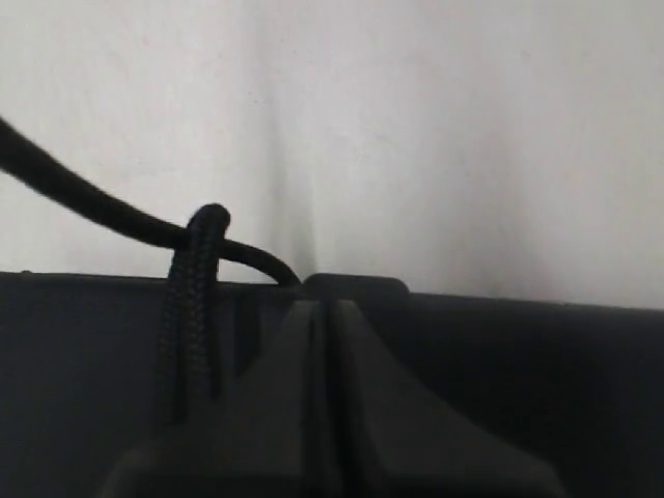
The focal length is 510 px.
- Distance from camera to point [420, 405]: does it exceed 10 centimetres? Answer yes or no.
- no
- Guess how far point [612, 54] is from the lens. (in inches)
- Approximately 8.1 inches.
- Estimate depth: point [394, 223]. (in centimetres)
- Looks like 20.2 centimetres.
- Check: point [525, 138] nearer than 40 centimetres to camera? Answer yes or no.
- yes
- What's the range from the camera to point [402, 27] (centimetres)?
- Close to 23.3 centimetres.
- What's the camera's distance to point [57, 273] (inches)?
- The depth is 8.8 inches.
